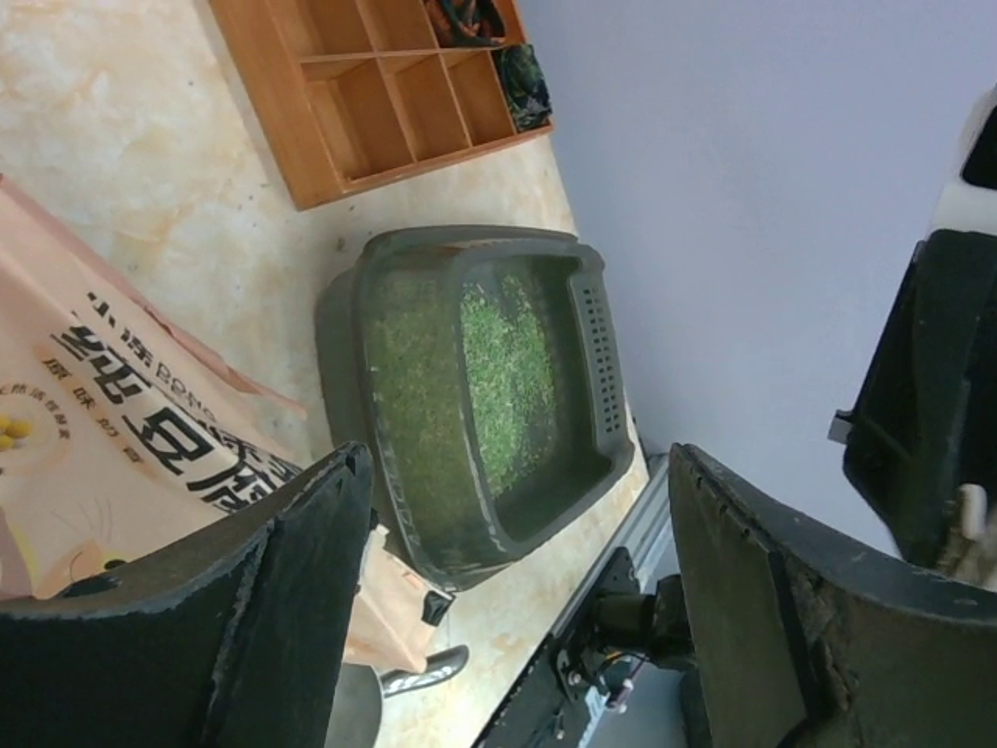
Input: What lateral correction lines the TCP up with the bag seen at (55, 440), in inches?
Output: left: 6.0
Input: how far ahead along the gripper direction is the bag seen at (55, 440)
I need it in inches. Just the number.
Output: 1.6
